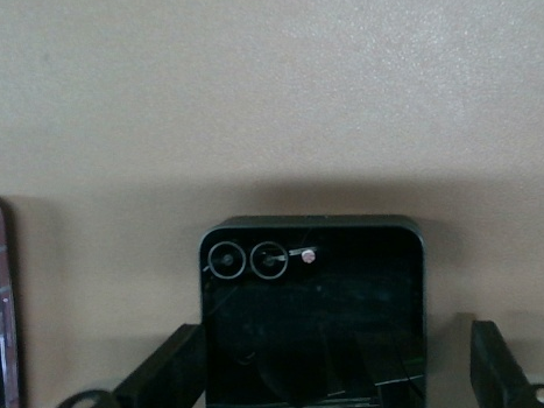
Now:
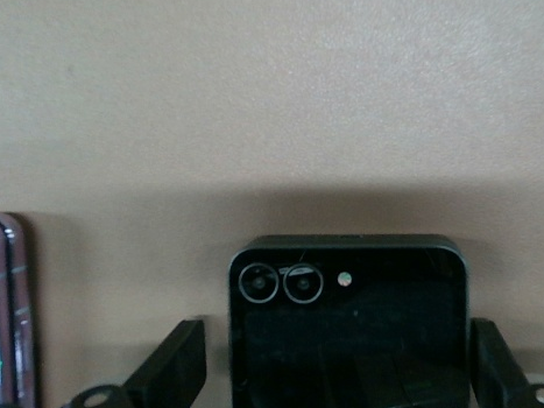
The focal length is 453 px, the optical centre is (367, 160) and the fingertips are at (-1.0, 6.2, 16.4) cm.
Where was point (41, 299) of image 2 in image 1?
[22, 279]
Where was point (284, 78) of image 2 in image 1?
[252, 66]
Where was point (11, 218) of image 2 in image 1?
out of view
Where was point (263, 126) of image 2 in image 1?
[233, 112]
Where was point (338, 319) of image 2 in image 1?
[303, 294]
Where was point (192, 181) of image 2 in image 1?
[166, 165]
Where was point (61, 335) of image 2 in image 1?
[42, 314]
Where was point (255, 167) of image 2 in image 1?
[226, 151]
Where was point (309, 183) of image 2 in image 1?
[277, 167]
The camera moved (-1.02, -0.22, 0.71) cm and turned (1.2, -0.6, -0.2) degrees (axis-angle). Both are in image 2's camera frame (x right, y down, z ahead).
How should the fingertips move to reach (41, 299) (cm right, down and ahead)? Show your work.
In image 1: (22, 279)
Lens distortion: small
Without the rotation = (22, 279) rotated by (-1.2, 0.6, 0.2) degrees = (27, 287)
Shift in x = 27 - 41 = -14 px
Pixels from centre = 27 - 367 = -340 px
Depth = (focal length * move right - pixels from centre * move ahead) / shift = (453 * (-1.02) - (-340) * 0.71) / (-14) = (-462.06 - (-241.4)) / (-14) = -220.66 / (-14) = 15.8 cm
Right of the camera = (x - centre x) * depth / focal length = (41 - 367) * 15.8 / 453 = -11.4 cm
Down from the camera = (y - centre y) * depth / focal length = (299 - 160) * 15.8 / 453 = 4.8 cm
Offset = (right, down, depth) - fingertips = (-11.4, 4.8, 15.8) - (-1.0, 6.2, 16.4) = (-10.4, -1.4, -0.6) cm
If I closed now, would that point be between the fingertips? no
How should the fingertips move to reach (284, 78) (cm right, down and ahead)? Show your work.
In image 1: (252, 66)
Lens distortion: small
Without the rotation = (252, 66) rotated by (-1.2, 0.6, 0.2) degrees = (258, 76)
Shift in x = 258 - 284 = -26 px
Pixels from centre = 258 - 367 = -109 px
Depth = (focal length * move right - pixels from centre * move ahead) / shift = (453 * (-1.02) - (-109) * 0.71) / (-26) = (-462.06 - (-77.39)) / (-26) = -384.67 / (-26) = 14.8 cm
Right of the camera = (x - centre x) * depth / focal length = (284 - 367) * 14.8 / 453 = -2.7 cm
Down from the camera = (y - centre y) * depth / focal length = (78 - 160) * 14.8 / 453 = -2.7 cm
Offset = (right, down, depth) - fingertips = (-2.7, -2.7, 14.8) - (-1.0, 6.2, 16.4) = (-1.7, -8.9, -1.6) cm
If I closed now, would that point be between the fingertips? no
